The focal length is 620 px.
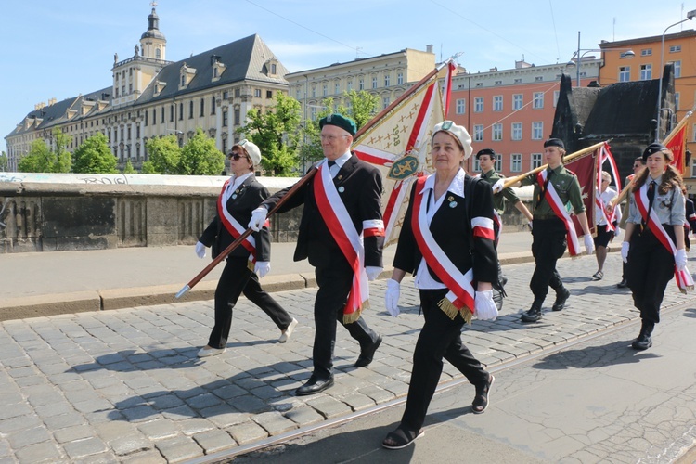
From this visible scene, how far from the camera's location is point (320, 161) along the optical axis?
15.5 feet

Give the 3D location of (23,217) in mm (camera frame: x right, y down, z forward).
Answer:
(-5470, -243, 10484)

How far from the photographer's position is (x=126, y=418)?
12.9 feet

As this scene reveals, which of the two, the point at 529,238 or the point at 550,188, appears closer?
the point at 550,188

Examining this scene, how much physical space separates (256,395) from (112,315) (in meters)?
3.37

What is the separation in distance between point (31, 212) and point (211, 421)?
26.7 ft

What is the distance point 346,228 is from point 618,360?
9.69 feet

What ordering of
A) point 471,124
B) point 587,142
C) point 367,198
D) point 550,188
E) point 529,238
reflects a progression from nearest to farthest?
point 367,198, point 550,188, point 529,238, point 587,142, point 471,124

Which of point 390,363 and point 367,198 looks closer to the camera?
point 367,198

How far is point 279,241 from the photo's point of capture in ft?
45.0

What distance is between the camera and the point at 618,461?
348cm

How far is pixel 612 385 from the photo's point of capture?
4.86 m

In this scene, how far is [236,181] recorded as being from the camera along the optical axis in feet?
18.2

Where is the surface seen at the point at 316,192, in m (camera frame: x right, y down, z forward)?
(-0.23, -0.29, 4.56)

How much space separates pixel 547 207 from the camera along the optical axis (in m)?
7.16

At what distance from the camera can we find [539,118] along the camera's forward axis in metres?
68.6

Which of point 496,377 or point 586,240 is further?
point 586,240

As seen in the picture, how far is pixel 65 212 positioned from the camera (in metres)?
10.9

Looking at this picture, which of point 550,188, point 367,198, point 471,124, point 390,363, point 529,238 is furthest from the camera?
point 471,124

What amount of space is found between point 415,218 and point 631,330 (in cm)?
427

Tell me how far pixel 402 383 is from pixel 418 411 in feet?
3.73

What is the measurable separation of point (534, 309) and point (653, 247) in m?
1.57

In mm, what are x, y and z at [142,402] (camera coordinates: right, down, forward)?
(-1406, 1165, 4254)
